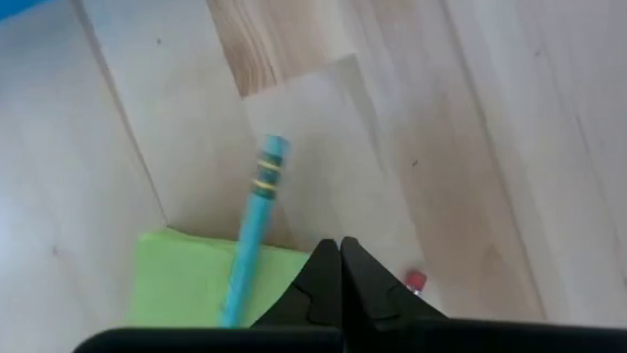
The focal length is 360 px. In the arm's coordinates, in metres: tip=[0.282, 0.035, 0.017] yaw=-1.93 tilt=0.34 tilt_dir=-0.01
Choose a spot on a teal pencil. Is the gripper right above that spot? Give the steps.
Teal pencil: pixel (254, 209)
Where the gripper would land: (328, 242)
Gap right in the image ≈ -0.026 m
Gap up in the image ≈ 0.013 m
Image right, in the arm's axes = (cos(yaw), sin(yaw)) = (cos(-1.93), sin(-1.93)) = (-0.352, -0.936)
Image up, in the arm's axes = (-sin(yaw), cos(yaw)) = (0.936, -0.352)
Move = gap right × image right + gap up × image up = -0.026 × (-0.352, -0.936) + 0.013 × (0.936, -0.352) = (0.021, 0.020) m
New position = tip + move = (0.282, 0.035) + (0.021, 0.020) = (0.303, 0.055) m
Distance to move = √(0.021² + 0.020²) = 0.029 m
Lined up (within 0.02 m)? 0.029 ≥ 0.02, so no
